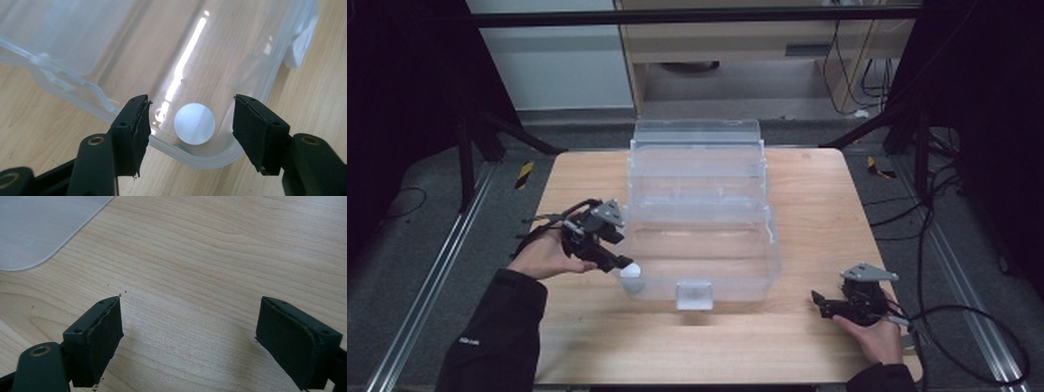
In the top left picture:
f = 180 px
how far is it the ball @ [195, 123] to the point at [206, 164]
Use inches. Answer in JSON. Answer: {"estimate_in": 3.8}
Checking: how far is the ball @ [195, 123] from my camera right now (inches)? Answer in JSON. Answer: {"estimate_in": 8.8}
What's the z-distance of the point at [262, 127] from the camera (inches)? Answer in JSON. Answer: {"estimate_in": 3.0}
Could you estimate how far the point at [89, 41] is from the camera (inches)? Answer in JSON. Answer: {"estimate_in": 10.2}
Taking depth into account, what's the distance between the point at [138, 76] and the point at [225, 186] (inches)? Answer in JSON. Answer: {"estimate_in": 6.9}
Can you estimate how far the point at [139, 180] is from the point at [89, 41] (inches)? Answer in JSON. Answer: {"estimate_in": 8.1}
